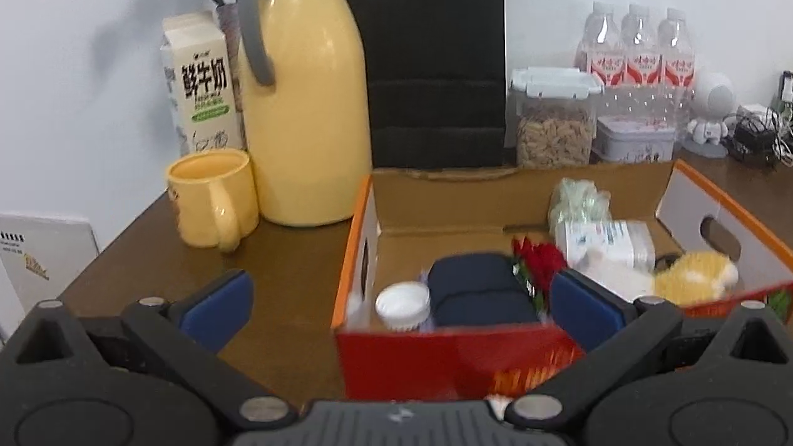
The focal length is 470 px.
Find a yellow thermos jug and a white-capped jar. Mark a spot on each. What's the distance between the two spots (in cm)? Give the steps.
Yellow thermos jug: at (306, 91), depth ≈ 45.4 cm
White-capped jar: at (403, 303), depth ≈ 33.2 cm
Gap across the image ≈ 19.8 cm
Depth gap = 45.4 - 33.2 = 12.2 cm
Total distance = sqrt(gap across the image^2 + depth gap^2) = sqrt(19.8^2 + 12.2^2) = 23.3 cm
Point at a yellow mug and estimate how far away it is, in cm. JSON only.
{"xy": [212, 200], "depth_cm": 41.8}
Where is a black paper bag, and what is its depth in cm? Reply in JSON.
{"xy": [431, 34], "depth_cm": 57.0}
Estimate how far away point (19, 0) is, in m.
0.67
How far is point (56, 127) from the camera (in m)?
0.76
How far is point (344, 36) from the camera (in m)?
0.47
